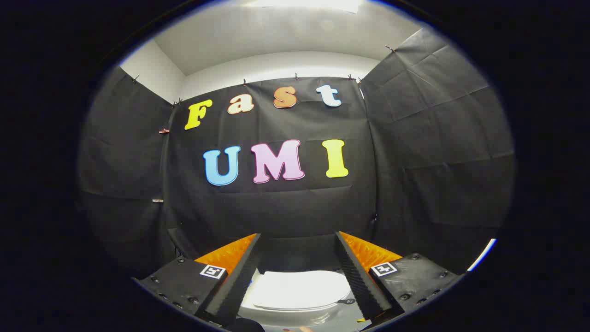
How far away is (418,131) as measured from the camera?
67.2cm

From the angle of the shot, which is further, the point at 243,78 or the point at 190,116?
the point at 243,78

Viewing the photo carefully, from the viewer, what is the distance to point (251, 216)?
2.921 feet

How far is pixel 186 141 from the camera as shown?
967mm

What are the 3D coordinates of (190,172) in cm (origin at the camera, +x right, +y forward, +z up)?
(-81.2, 92.5, -0.4)

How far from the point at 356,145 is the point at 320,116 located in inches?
14.79

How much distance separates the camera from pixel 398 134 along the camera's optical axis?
0.840m

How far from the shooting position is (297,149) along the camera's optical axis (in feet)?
3.283

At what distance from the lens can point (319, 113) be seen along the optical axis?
3.575 feet

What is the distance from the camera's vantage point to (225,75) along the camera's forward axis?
4.480 ft

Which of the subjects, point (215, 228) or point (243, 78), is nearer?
point (215, 228)

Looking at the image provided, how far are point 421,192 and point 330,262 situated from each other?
2.591ft

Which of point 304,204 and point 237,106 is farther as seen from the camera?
point 237,106

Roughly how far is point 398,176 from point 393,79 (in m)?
0.845

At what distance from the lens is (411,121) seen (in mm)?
707

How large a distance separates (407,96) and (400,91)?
0.084 m

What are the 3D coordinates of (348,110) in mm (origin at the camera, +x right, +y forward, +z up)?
(411, 1123, 588)
